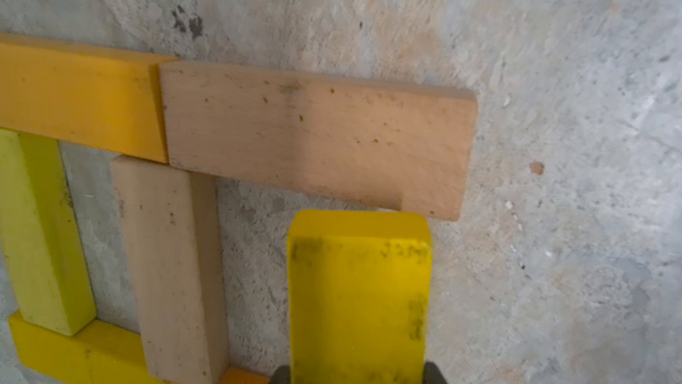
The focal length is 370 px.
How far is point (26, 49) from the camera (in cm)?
11.3
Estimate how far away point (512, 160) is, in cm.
10.0
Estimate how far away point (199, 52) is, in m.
0.116
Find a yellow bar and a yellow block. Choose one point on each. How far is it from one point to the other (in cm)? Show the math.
Yellow bar: pixel (19, 169), depth ~ 13.6 cm
Yellow block: pixel (361, 256), depth ~ 7.2 cm
Gap in the image plane ~ 12.6 cm
Depth gap = 13.6 - 7.2 = 6.4 cm
Straight-line distance = sqrt(gap in the image plane**2 + depth gap**2) = sqrt(12.6**2 + 6.4**2) = 14.1 cm
